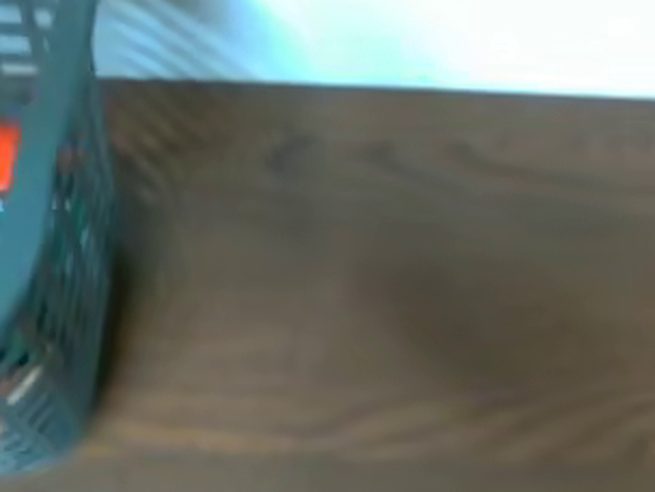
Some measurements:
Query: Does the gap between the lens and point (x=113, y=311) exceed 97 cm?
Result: no
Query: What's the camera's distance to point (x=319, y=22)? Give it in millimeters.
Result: 610 mm
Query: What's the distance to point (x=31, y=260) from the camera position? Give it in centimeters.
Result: 25.1 cm
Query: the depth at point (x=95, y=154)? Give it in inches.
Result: 16.8 in
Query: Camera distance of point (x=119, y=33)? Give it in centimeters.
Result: 62.1 cm
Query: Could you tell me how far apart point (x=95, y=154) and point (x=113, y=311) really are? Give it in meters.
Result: 0.157 m
